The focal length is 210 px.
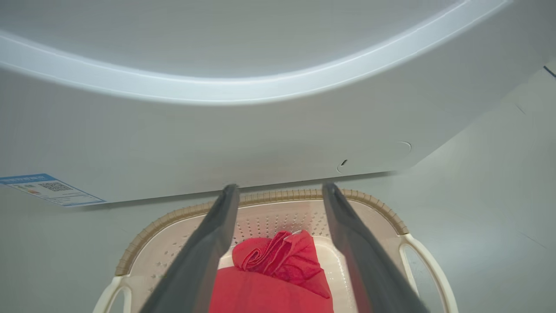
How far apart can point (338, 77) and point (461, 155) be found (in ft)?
1.458

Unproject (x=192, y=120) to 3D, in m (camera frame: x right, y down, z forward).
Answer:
(-0.071, -0.029, 0.178)

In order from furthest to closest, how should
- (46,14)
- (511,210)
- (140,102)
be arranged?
1. (511,210)
2. (140,102)
3. (46,14)

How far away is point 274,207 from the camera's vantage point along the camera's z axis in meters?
0.224

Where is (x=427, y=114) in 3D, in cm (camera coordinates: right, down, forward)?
(16.4, -4.4, 22.6)

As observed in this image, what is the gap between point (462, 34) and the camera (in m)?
0.140

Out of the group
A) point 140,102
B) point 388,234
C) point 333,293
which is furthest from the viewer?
point 333,293

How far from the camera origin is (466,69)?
17.3 centimetres

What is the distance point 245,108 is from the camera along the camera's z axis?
0.176 meters

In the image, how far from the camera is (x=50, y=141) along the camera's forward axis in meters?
0.169

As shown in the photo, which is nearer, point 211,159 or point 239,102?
point 239,102

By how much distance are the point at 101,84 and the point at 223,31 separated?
0.091 meters

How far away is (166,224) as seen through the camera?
196 millimetres

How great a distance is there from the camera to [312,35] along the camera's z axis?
0.145 m

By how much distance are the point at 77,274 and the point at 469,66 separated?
514 millimetres

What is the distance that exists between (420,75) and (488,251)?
0.373 meters

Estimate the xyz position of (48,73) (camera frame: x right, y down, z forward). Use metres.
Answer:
(-0.145, -0.052, 0.127)

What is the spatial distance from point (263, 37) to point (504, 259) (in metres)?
0.508

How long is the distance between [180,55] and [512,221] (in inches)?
23.18

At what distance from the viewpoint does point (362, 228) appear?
0.231 ft

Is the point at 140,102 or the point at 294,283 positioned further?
the point at 294,283

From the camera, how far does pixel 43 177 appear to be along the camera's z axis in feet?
0.704
